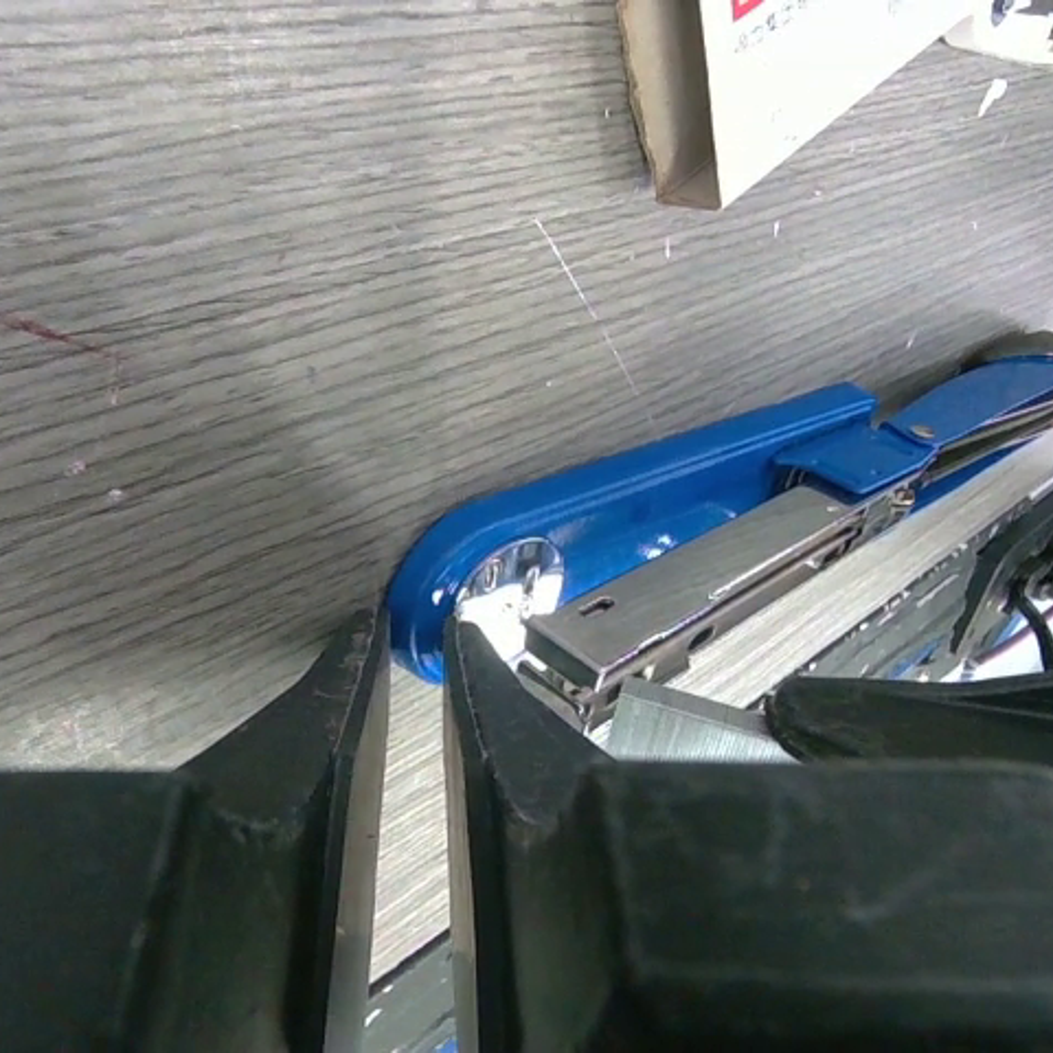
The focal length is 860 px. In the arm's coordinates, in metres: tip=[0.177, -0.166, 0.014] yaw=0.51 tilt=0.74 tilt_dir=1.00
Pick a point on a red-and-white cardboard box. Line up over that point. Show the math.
Red-and-white cardboard box: at (738, 82)
Where the gripper would land: (411, 627)
Gap right in the image ≈ 0.046 m
Gap up in the image ≈ 0.084 m
Image right, in the arm's axes = (cos(yaw), sin(yaw)) = (cos(0.51), sin(0.51)) = (0.873, 0.488)
Image up, in the arm's axes = (-sin(yaw), cos(yaw)) = (-0.488, 0.873)
Move = gap right · image right + gap up · image up = 0.046 · (0.873, 0.488) + 0.084 · (-0.488, 0.873) = (-0.001, 0.096) m
New position = tip + move = (0.177, -0.166) + (-0.001, 0.096) = (0.176, -0.070) m
Length of the move = √((-0.001)² + 0.096²) = 0.096 m
Lined up already (within 0.02 m)? 0.096 ≥ 0.02, so no
